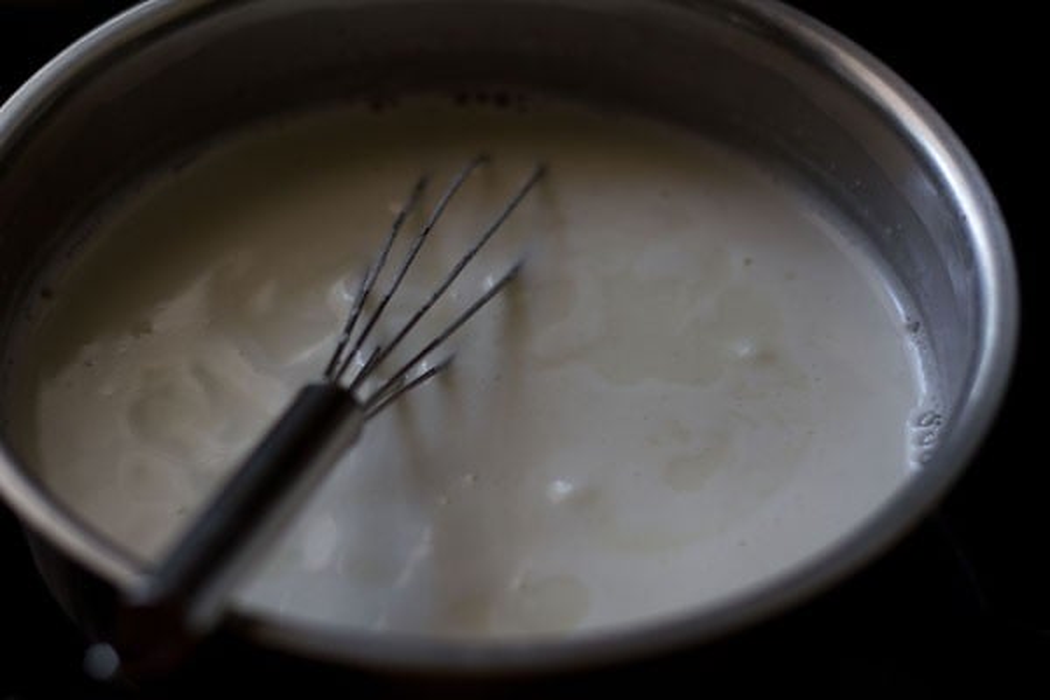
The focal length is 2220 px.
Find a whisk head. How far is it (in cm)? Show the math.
Pixel: (370, 282)
Endpoints: (356, 394), (538, 167)
Span in the image = √((538 − 356)² + (394 − 167)²) = 291 px
Physical span ≈ 7.4 cm
Depth = focal length × physical span / span in the image = 2220 × 7.4 / 291 = 56.5 cm
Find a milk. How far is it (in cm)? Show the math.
Pixel: (548, 399)
Endpoints: (37, 350), (919, 392)
Span in the image = √((919 − 37)² + (392 − 350)²) = 883 px
Physical span ≈ 23.0 cm
Depth = focal length × physical span / span in the image = 2220 × 23.0 / 883 = 57.8 cm
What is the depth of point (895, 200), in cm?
59.5
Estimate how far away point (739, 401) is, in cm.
57.2
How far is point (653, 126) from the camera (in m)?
0.649
